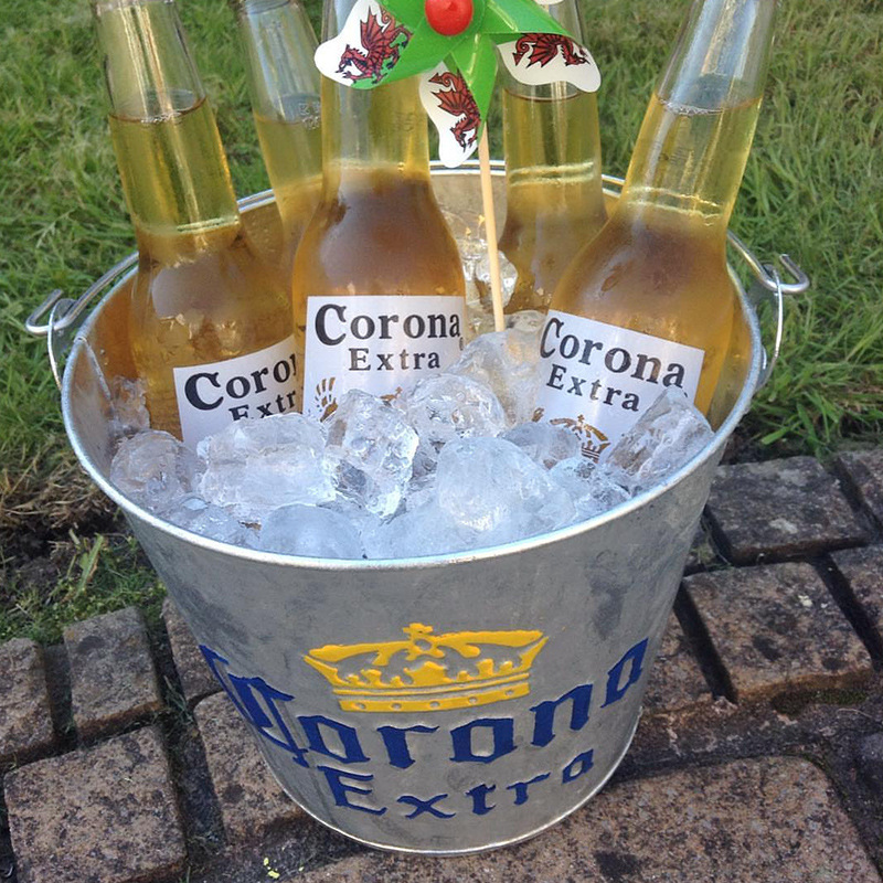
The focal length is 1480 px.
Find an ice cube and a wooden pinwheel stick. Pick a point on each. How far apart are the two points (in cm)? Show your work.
Ice cube: at (498, 491), depth ~ 46.8 cm
Wooden pinwheel stick: at (491, 232), depth ~ 53.3 cm
Gap in the image plane ~ 9.1 cm
Depth gap = 53.3 - 46.8 = 6.5 cm
Straight-line distance = sqrt(gap in the image plane**2 + depth gap**2) = sqrt(9.1**2 + 6.5**2) = 11.2 cm
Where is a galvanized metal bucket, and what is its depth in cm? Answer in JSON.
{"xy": [421, 635], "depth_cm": 47.1}
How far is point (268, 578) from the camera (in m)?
0.460
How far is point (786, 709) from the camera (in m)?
0.651
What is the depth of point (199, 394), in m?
0.558
